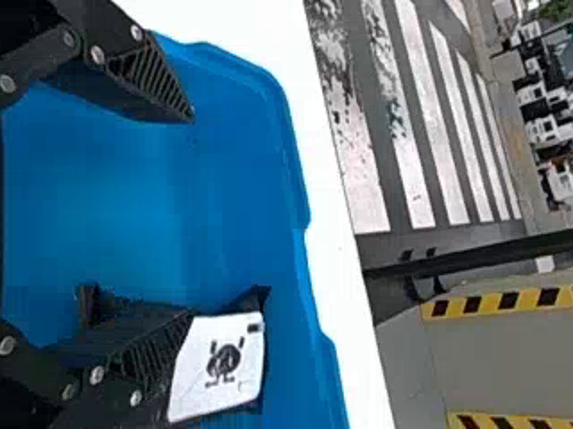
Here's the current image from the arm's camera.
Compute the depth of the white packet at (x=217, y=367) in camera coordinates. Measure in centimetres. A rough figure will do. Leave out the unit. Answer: 23
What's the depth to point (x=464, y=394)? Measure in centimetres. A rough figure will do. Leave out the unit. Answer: 199
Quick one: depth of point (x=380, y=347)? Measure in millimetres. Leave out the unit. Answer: 1754
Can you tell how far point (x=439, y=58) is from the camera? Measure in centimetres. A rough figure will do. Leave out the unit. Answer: 387
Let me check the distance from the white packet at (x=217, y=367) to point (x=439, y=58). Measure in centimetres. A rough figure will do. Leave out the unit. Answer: 434
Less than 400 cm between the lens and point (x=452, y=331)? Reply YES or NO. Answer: YES
